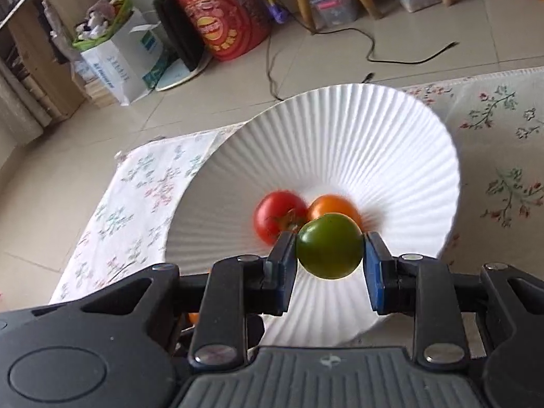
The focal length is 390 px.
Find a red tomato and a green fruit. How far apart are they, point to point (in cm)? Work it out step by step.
Red tomato: at (281, 212), depth ≈ 23.9 cm
Green fruit: at (330, 242), depth ≈ 13.6 cm
Gap in the image plane ≈ 3.1 cm
Depth gap = 23.9 - 13.6 = 10.3 cm
Distance = sqrt(gap in the image plane^2 + depth gap^2) = sqrt(3.1^2 + 10.3^2) = 10.8 cm
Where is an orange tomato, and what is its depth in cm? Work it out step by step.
Position in the image: (327, 202)
Edges: (310, 205), (359, 214)
Size in pixels = sqrt((359 - 310)^2 + (214 - 205)^2) = 50 px
Actual size ≈ 3.1 cm
Distance from the camera = focal length * actual size / size in pixels = 390 * 3.1 / 50 = 24.2 cm
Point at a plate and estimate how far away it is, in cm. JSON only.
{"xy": [368, 143], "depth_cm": 27.0}
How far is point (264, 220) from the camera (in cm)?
24.2
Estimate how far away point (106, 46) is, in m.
1.270
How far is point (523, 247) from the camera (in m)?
0.198
